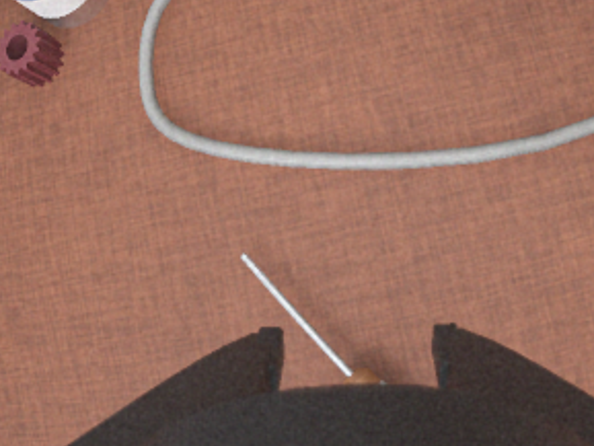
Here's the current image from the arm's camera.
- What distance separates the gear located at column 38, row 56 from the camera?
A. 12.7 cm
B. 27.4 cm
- B.
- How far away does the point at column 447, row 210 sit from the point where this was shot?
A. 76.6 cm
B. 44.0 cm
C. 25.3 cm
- C.
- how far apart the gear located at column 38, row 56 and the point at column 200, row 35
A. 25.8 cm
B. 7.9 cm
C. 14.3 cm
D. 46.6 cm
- B.
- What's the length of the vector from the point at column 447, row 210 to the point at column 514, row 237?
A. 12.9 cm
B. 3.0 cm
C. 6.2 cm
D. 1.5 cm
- B.
